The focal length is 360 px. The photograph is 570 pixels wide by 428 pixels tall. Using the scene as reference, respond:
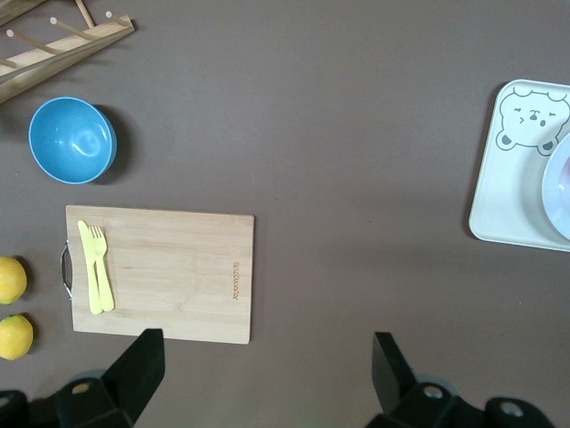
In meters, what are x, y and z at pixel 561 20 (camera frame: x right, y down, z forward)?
(0.435, -0.304, 0.552)

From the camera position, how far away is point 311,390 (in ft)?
2.21

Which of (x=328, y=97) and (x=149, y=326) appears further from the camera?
(x=149, y=326)

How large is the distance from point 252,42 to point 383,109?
9.49 inches

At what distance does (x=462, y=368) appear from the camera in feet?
2.13

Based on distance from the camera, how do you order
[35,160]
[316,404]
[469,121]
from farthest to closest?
1. [316,404]
2. [35,160]
3. [469,121]

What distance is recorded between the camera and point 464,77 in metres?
0.57

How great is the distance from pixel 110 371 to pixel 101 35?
597 millimetres

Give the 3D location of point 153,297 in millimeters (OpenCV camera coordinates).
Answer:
(-239, 151, 645)

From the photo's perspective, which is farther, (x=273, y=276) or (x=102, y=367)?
(x=102, y=367)

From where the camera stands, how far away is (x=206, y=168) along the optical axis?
0.61 m

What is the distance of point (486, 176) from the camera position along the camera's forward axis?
23.29 inches

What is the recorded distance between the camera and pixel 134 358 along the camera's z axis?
0.405 ft

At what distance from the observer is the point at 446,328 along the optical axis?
0.64m

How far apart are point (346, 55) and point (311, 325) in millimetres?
472

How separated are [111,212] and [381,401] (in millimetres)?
603

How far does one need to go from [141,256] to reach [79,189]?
0.526ft

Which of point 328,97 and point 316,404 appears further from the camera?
point 316,404

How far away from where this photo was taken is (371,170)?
602 mm

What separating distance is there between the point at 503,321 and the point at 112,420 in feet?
2.36

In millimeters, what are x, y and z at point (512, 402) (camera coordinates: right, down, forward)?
(63, 52, 96)

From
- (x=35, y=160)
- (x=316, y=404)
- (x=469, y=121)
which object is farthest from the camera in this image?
(x=316, y=404)

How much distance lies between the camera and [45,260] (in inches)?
25.69
